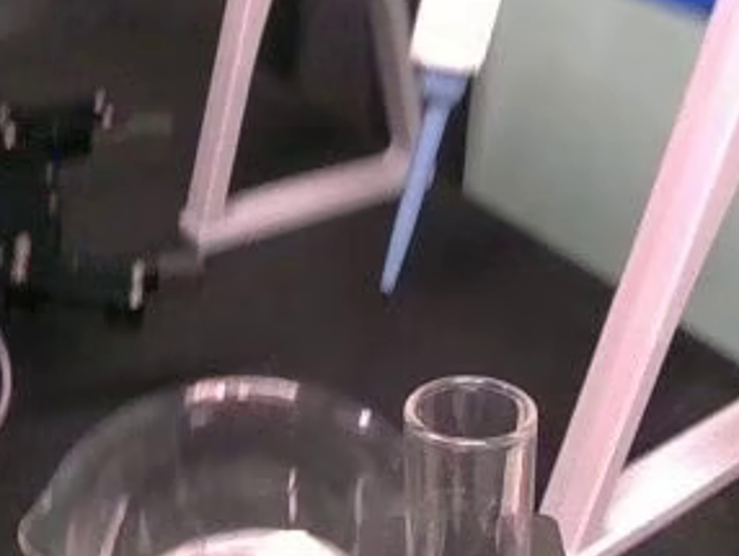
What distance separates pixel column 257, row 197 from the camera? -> 609mm
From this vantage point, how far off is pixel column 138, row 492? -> 287mm
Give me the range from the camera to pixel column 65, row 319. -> 516mm
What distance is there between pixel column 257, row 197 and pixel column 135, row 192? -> 78mm
